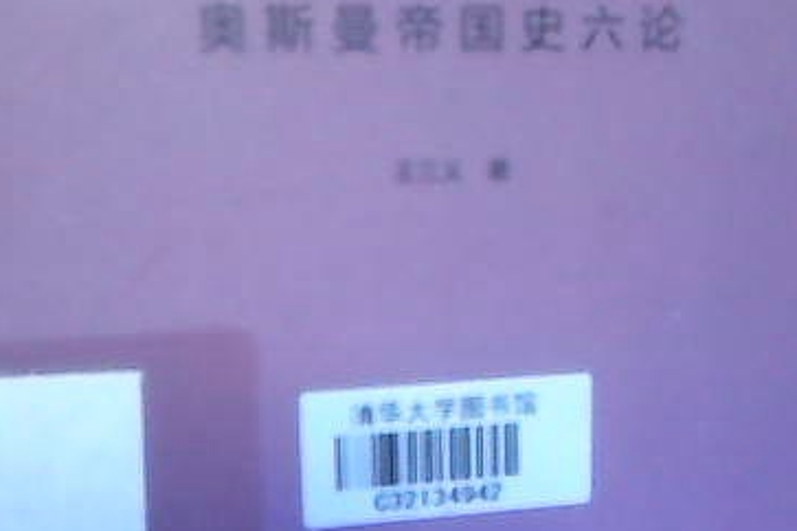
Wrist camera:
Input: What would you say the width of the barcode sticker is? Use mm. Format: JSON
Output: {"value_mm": 19}
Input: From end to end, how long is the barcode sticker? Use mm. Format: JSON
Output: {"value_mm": 41}
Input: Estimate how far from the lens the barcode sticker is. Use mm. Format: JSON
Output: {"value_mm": 136}
